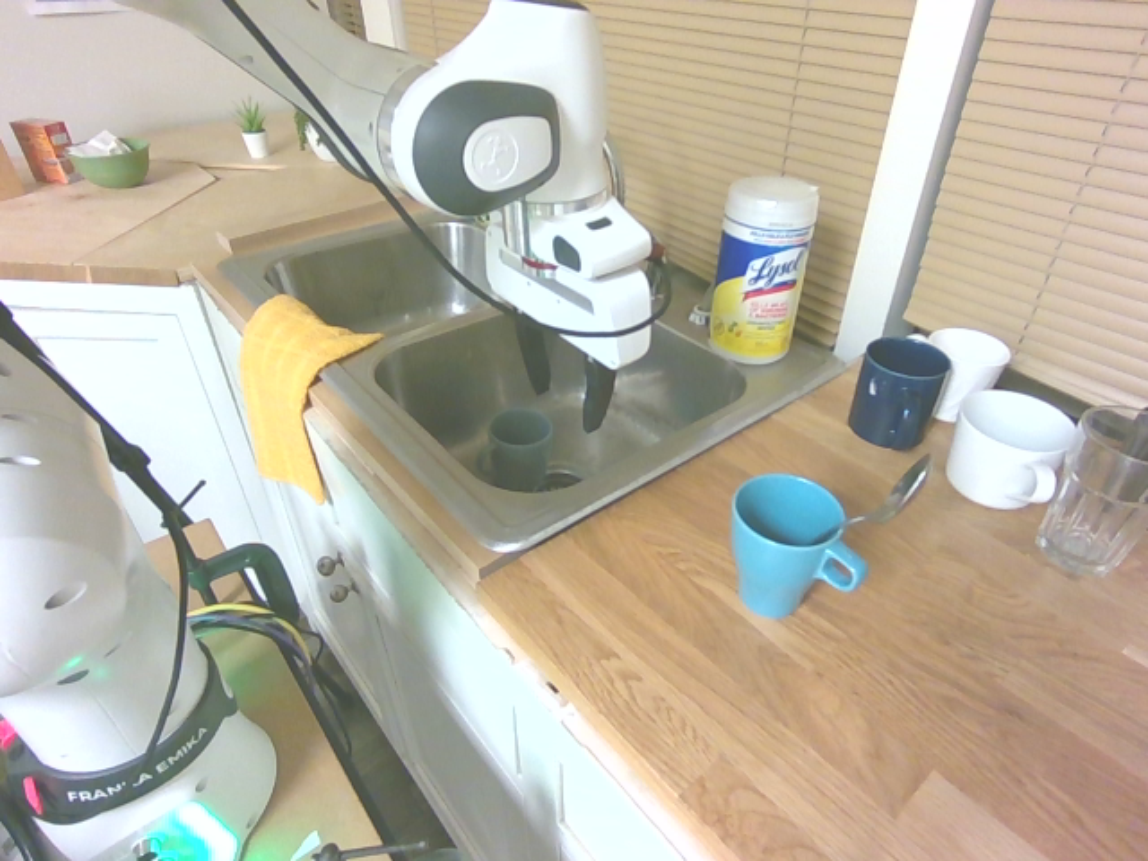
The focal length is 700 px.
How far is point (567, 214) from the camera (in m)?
0.534
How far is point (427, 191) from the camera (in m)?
0.456
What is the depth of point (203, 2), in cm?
39.2
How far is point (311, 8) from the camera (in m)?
0.459
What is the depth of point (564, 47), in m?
0.469
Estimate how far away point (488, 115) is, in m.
0.435
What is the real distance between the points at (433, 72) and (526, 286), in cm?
21.3
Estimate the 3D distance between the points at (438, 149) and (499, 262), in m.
0.218
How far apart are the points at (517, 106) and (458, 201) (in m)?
0.070
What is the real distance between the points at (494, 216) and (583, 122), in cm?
17.6
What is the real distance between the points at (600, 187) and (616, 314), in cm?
9.9
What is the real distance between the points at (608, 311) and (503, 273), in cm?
16.3
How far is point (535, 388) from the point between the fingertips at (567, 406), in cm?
4.2
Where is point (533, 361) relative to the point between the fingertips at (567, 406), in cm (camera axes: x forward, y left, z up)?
-0.1, 3.4, 4.4
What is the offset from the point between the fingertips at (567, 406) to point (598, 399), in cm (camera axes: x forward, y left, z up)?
-6.0, -2.8, 0.4
